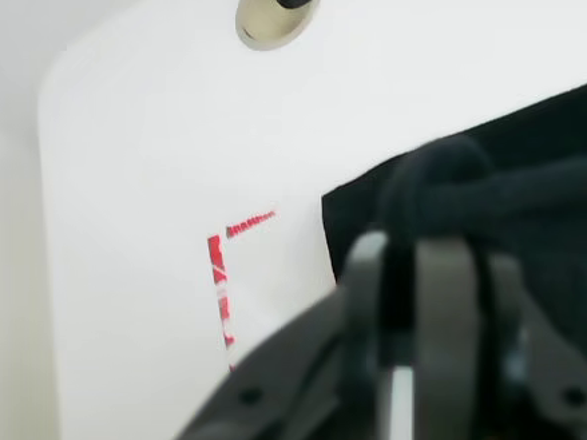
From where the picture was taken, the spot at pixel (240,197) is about 47.9 centimeters away.
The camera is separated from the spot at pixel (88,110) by 58.6 centimeters.
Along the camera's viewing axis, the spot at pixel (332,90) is 46.6 centimeters out.
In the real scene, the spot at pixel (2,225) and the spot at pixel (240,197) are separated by 40.1 centimeters, point to point.
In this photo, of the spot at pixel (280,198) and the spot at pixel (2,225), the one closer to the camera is the spot at pixel (280,198).
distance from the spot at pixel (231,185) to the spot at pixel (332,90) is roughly 8.7 centimeters
